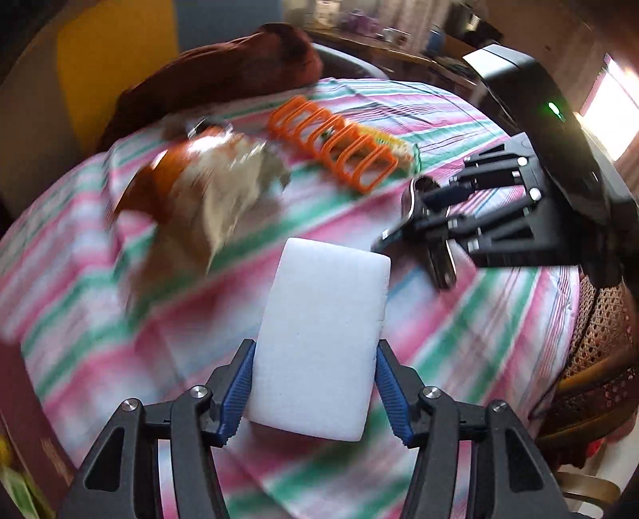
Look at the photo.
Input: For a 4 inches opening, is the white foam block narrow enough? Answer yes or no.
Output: yes
